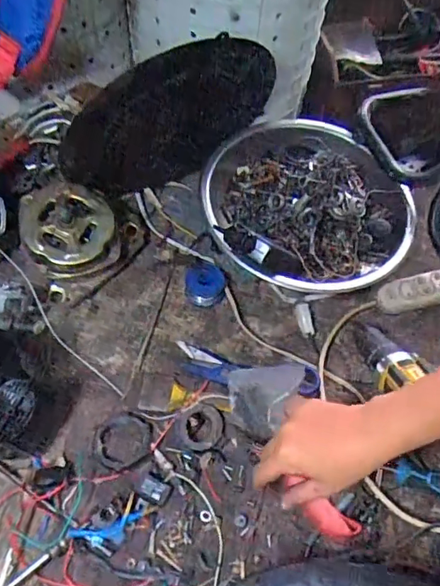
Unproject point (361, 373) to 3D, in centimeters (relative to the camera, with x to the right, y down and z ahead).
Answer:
(18.1, 10.3, 64.0)

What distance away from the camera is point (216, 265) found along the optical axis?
72.0cm

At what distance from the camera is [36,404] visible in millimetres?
599

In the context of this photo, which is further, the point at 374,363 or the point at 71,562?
the point at 374,363

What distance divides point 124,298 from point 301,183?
29.0cm

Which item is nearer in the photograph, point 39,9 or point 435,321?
point 39,9

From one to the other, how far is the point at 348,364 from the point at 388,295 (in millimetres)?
117

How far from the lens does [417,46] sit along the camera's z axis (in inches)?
33.41

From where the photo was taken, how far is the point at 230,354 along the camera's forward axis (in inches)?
26.11

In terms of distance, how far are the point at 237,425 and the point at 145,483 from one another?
11.8cm

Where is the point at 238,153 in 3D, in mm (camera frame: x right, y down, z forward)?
(28, -207, 752)

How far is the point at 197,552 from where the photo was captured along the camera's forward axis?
512mm

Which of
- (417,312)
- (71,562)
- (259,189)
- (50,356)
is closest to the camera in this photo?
(71,562)

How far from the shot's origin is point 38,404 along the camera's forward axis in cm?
59.9

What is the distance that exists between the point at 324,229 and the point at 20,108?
1.515 feet

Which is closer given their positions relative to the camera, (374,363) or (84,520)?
(84,520)

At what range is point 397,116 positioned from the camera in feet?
2.597

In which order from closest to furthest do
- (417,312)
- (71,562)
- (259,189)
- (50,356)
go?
(71,562) → (50,356) → (417,312) → (259,189)

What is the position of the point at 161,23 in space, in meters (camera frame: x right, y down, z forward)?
(-0.076, -0.351, 0.671)

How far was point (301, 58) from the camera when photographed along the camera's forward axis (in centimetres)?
72.0

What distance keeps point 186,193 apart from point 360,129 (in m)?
0.279

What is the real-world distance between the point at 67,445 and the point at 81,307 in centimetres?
18.9

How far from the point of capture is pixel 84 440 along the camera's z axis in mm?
582
